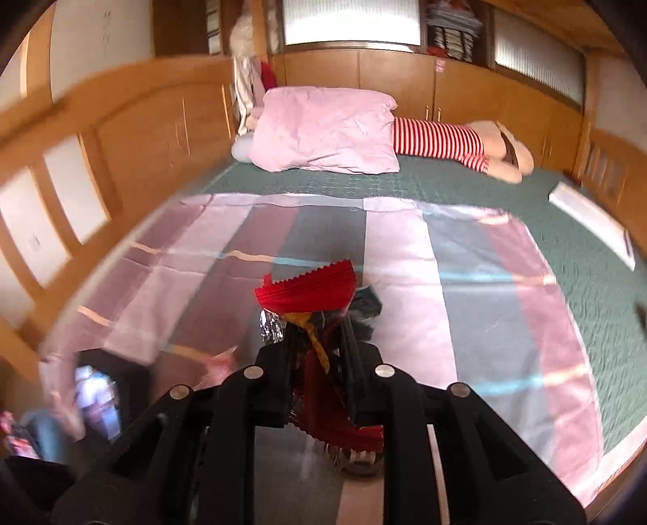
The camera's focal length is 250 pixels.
Distance (the pink pillow at pixel x=324, y=129, the red snack wrapper at pixel x=307, y=289) - 0.767m.
the striped plush toy at pixel x=445, y=141 depth - 0.791m.
farther item, the pink pillow at pixel x=324, y=129 vs the bedspread at pixel x=445, y=283 - The pink pillow.
